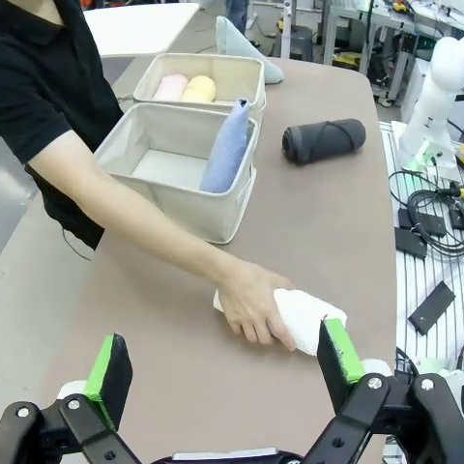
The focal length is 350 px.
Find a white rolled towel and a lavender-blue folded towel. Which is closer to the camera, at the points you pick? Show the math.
White rolled towel: at (307, 317), depth ≈ 50.1 cm
Lavender-blue folded towel: at (226, 148), depth ≈ 62.7 cm
Comparison: 50.1 < 62.7
Closer to the camera: white rolled towel
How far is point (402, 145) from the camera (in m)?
0.95
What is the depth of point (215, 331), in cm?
58.0
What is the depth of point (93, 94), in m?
0.71
